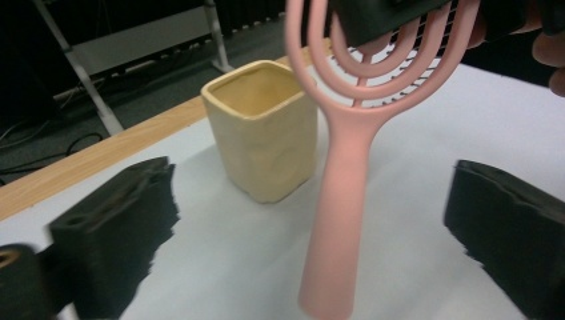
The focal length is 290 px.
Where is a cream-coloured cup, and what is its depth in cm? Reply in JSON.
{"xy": [277, 164], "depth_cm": 25.8}
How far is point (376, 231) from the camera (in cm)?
26.5
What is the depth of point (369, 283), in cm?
23.2
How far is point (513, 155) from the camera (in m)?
0.319
